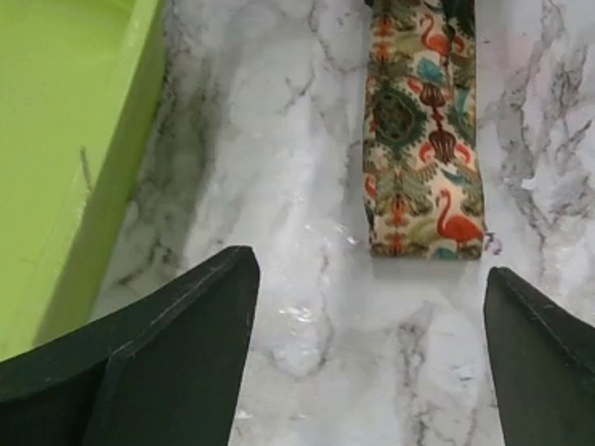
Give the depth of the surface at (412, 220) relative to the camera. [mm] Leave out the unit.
266

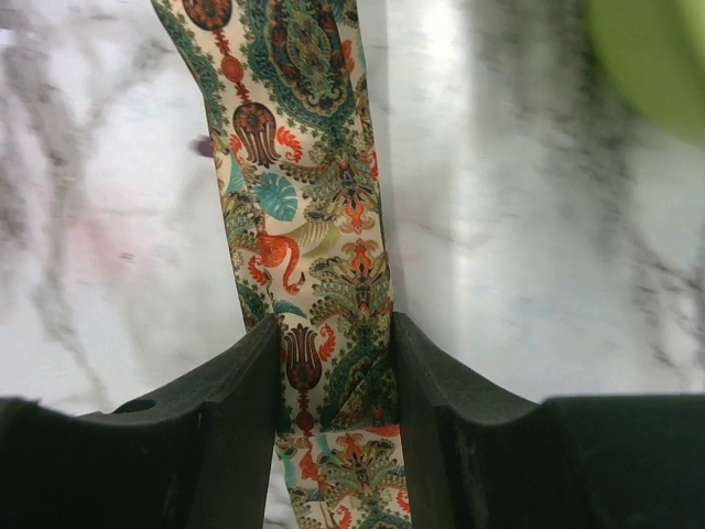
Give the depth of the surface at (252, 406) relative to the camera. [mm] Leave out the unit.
93

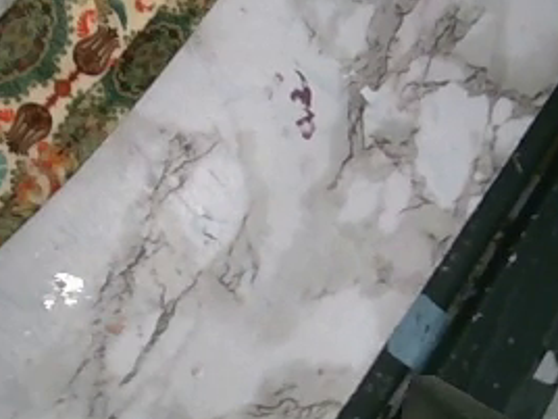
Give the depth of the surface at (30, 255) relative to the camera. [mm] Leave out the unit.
241

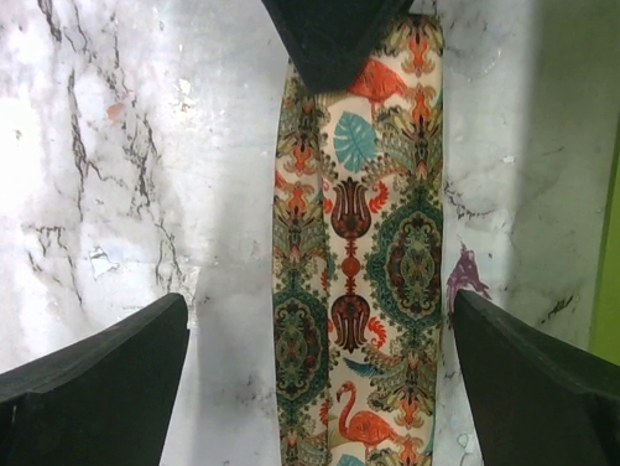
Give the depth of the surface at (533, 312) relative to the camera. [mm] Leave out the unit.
160

